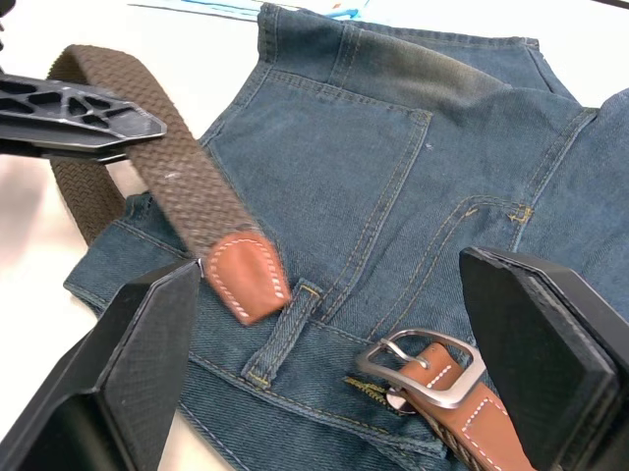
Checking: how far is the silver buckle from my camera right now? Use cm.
approximately 16.3 cm

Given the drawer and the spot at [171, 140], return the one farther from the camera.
This photo doesn't show any drawer.

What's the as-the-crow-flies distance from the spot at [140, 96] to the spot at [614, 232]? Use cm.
approximately 28.1 cm

